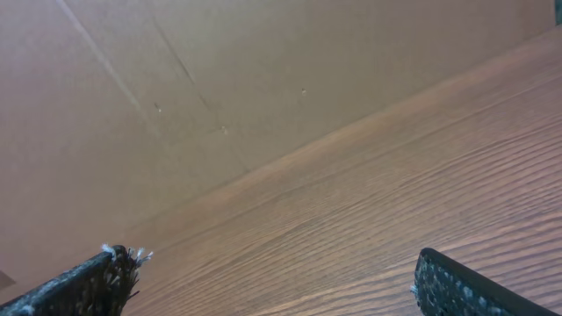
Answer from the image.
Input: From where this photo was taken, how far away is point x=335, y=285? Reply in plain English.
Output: Point x=335, y=285 lies at roughly 299 mm from the camera.
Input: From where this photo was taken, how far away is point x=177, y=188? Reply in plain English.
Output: Point x=177, y=188 lies at roughly 696 mm from the camera.
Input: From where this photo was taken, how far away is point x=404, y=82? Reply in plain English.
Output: Point x=404, y=82 lies at roughly 580 mm from the camera.
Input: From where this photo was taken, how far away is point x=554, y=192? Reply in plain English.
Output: Point x=554, y=192 lies at roughly 267 mm from the camera.
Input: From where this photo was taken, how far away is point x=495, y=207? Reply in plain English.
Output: Point x=495, y=207 lies at roughly 283 mm from the camera.
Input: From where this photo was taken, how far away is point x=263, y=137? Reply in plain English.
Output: Point x=263, y=137 lies at roughly 636 mm from the camera.
